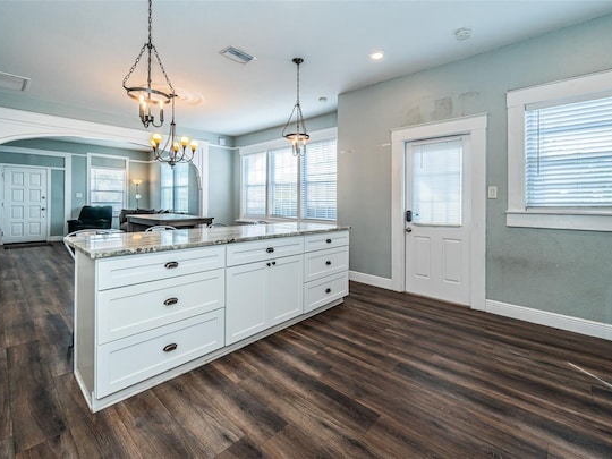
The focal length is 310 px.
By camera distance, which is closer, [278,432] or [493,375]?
[278,432]

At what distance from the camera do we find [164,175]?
32.6ft

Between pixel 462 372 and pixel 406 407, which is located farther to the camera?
pixel 462 372

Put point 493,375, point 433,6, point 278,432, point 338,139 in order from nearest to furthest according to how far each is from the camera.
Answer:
1. point 278,432
2. point 493,375
3. point 433,6
4. point 338,139

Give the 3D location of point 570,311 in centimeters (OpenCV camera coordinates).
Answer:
(243, 75, 279)

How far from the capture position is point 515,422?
159 cm

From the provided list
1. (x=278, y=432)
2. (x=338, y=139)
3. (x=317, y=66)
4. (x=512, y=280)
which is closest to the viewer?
(x=278, y=432)

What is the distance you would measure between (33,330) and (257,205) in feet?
15.1

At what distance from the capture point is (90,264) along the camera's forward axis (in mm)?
1705

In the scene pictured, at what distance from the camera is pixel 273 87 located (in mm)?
4404

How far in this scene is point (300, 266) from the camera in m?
2.89

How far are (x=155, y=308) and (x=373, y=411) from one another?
139cm

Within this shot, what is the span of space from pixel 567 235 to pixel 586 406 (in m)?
1.66

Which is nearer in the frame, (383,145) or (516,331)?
(516,331)

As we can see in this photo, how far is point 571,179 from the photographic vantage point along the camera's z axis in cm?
279

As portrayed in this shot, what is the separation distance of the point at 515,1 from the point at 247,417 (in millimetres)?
3584

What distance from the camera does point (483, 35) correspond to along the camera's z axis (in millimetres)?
2964

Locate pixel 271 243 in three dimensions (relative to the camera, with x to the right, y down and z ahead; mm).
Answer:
(-288, 114, 2594)

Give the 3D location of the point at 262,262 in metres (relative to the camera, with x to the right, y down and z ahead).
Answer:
(-0.35, 0.27, 2.52)

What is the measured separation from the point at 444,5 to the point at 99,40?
332 centimetres

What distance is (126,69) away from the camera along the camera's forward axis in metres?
3.83

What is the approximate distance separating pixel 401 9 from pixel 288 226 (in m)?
2.24

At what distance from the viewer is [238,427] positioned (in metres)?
1.57
